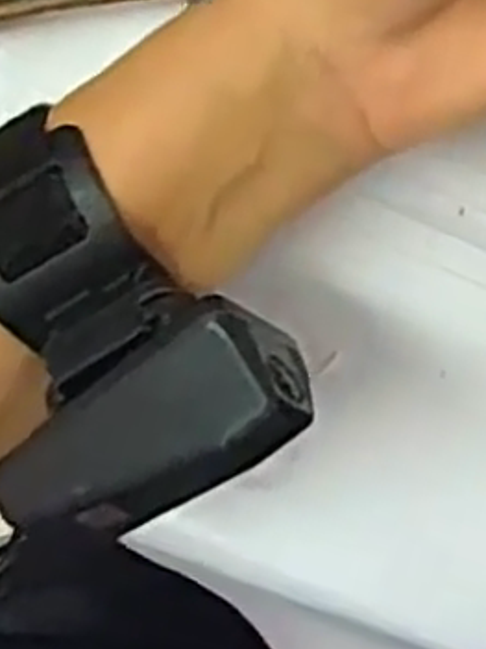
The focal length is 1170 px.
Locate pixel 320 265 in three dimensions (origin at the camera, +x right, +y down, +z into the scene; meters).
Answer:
(0.021, -0.016, 0.323)

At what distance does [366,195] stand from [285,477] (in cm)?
8.0

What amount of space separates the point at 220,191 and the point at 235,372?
1.71 inches

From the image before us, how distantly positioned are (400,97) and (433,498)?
121 millimetres

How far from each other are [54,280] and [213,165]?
0.042 m

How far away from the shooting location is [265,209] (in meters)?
0.268

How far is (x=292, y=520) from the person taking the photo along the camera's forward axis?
32.7 cm

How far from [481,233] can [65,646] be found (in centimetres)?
24.6

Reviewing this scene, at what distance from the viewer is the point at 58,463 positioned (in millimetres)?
262

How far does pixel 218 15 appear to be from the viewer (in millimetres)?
248

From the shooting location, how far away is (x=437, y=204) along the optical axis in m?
0.325

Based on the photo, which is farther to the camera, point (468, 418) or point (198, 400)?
point (468, 418)

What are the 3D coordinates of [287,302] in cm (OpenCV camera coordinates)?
(1.2, -0.6, 32.3)

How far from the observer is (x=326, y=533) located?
327mm

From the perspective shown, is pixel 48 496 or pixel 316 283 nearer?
pixel 48 496

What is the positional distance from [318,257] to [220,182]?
0.070 metres

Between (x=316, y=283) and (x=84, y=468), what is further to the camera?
(x=316, y=283)

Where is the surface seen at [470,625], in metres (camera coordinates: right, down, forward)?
(0.060, 0.079, 0.321)

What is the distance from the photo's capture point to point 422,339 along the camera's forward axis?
32.4 cm

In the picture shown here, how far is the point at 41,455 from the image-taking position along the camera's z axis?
10.35 inches

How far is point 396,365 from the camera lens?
324 millimetres
